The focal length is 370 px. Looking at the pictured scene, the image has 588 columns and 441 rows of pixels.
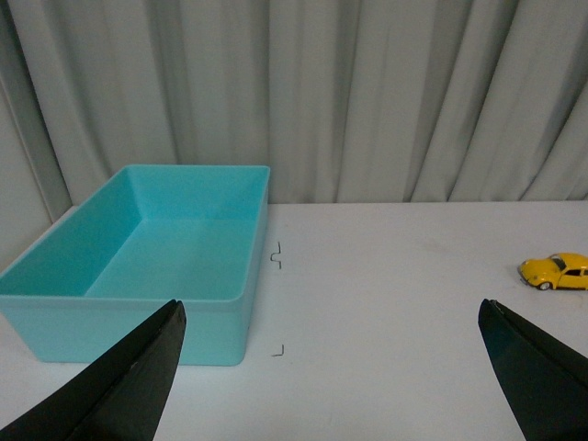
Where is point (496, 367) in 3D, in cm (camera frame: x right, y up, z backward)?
(5.2, -3.6, -9.3)

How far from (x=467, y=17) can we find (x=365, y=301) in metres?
0.417

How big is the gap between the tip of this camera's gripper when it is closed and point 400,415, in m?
0.301

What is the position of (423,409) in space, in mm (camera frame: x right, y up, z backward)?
(123, -175, -347)

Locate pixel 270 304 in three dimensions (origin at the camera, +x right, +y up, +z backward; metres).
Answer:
(-0.029, -0.099, -0.460)

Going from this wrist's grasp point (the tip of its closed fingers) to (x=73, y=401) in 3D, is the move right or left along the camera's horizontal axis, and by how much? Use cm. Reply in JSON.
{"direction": "left", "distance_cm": 4.8}

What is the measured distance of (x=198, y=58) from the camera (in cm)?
51.8

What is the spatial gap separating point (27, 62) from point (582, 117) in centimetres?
83.8

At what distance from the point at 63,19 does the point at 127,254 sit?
0.332 m

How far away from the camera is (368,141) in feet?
1.946

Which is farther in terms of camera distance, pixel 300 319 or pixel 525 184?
pixel 525 184

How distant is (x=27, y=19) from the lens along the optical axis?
0.475m

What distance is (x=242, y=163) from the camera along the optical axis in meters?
0.610

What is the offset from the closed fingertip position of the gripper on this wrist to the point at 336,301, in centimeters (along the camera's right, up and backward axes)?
(4.6, -7.5, -36.6)

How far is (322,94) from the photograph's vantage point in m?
0.545

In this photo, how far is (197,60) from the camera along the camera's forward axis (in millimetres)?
519

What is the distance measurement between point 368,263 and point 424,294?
92 millimetres

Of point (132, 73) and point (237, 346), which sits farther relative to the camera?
point (132, 73)

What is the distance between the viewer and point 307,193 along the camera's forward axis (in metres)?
0.638

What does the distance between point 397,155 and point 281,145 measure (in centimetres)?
19.3

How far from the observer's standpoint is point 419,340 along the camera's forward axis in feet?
1.372

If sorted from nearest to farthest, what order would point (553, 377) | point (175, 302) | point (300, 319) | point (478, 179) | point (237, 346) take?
point (553, 377)
point (175, 302)
point (237, 346)
point (300, 319)
point (478, 179)

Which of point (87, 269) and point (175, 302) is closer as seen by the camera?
point (175, 302)

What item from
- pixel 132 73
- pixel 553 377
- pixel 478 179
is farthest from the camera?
pixel 478 179

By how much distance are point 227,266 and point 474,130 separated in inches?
18.05

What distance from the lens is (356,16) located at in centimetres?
49.9

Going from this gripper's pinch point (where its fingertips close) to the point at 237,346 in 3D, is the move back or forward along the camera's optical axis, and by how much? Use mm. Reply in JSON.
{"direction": "forward", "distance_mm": 259}
